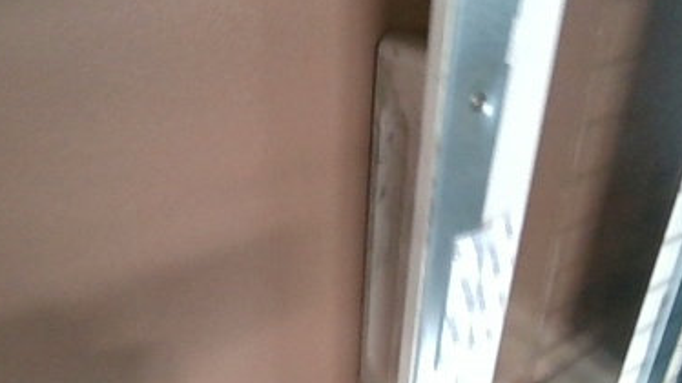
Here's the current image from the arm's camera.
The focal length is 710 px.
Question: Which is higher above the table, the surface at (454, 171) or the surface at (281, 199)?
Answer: the surface at (454, 171)

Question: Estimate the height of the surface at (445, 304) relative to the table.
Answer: 31 millimeters

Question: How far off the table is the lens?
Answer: 140 millimeters

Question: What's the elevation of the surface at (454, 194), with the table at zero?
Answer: 31 millimeters

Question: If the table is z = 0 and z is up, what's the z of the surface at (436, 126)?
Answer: 29 millimeters

